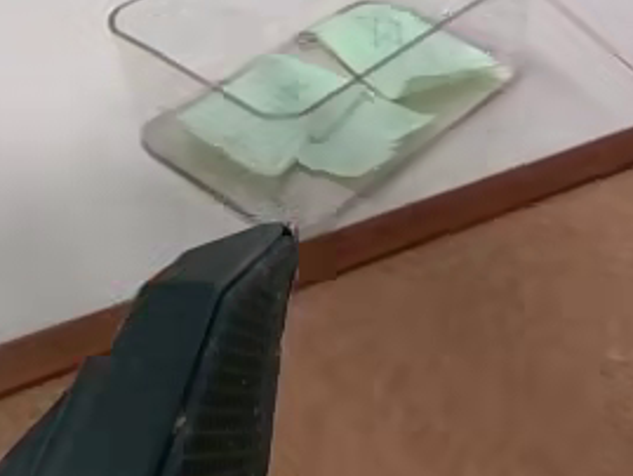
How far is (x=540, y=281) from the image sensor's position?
29.9 cm

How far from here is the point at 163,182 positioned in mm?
358

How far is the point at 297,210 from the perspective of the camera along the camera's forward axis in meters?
0.34

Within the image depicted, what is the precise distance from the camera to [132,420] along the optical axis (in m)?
0.07

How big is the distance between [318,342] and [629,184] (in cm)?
13.2

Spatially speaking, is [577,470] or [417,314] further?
[417,314]

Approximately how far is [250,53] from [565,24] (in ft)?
0.49

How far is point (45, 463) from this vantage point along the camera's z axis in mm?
66

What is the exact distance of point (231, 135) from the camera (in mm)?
364

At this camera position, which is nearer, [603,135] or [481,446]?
[481,446]

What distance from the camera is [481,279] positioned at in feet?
1.00

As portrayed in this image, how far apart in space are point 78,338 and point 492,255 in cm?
13.5

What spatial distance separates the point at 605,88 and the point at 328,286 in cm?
16.2

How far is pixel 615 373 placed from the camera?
0.27m

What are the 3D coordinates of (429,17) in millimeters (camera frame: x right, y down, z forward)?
(53, -103, 422)

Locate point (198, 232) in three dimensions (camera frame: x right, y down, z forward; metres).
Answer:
(-0.041, -0.003, 0.337)

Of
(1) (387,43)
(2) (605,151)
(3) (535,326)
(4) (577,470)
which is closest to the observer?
(4) (577,470)

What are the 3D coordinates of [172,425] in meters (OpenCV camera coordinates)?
(-0.010, 0.013, 0.067)

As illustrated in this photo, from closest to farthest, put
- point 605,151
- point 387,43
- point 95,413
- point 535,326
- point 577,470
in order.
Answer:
1. point 95,413
2. point 577,470
3. point 535,326
4. point 605,151
5. point 387,43

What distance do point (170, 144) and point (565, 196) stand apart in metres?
0.16

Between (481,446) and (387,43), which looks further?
(387,43)

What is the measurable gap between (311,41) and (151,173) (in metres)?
0.10

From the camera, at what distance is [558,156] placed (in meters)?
0.34
